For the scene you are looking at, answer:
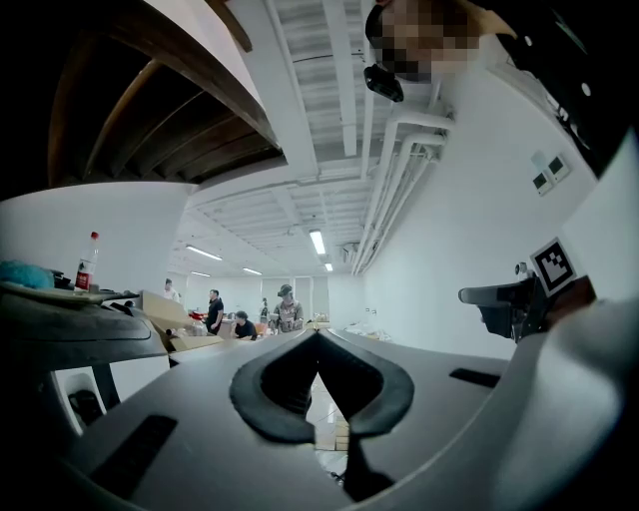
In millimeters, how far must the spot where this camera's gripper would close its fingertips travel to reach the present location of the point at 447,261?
1561

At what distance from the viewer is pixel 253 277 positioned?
4917 mm

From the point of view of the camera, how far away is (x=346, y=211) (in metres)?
2.523

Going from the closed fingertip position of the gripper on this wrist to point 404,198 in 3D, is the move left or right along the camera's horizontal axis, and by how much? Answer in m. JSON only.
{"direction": "right", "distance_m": 1.005}

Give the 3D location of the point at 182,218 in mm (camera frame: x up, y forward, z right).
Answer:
(748, 2290, -2630)

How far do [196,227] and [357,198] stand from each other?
3273mm

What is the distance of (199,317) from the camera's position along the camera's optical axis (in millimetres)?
1016

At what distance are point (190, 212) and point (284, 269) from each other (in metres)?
3.523

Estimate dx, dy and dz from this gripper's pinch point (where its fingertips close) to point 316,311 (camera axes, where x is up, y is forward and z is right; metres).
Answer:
(-1.879, 4.877, -0.042)

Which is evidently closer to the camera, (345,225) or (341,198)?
(341,198)

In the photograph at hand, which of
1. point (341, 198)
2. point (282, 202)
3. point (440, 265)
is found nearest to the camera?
point (440, 265)

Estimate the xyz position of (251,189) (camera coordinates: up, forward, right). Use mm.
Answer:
(795, 1596, -777)

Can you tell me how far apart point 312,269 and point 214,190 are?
401.0cm

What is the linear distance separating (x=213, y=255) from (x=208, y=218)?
1.751m

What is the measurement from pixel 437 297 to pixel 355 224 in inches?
80.76

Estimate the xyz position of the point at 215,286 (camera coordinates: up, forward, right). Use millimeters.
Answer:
(-1122, 4784, -3707)

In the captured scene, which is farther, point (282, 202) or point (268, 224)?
point (268, 224)

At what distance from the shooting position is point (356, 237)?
353.9 cm

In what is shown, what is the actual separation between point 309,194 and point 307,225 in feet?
1.966

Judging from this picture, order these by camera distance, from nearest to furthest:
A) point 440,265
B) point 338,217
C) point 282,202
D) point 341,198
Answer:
point 440,265
point 282,202
point 341,198
point 338,217

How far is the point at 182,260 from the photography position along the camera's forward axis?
4.061 m

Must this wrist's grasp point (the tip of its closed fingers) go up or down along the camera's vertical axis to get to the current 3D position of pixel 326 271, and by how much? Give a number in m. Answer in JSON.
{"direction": "down", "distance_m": 0.494}

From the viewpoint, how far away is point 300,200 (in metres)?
2.216

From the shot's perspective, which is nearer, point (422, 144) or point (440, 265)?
point (422, 144)

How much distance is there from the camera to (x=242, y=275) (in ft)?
16.231

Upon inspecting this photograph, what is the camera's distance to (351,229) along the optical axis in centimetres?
317.8

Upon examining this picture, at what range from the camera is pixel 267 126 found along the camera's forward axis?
0.838 metres
